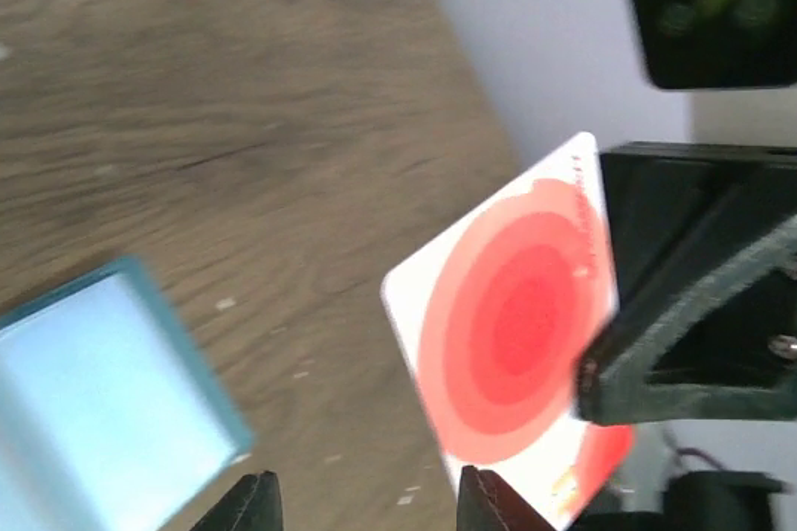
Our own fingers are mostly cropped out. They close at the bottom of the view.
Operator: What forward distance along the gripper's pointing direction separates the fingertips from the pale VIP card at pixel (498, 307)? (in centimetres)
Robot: 2.1 cm
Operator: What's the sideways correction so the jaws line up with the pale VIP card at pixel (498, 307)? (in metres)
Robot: right 0.023 m
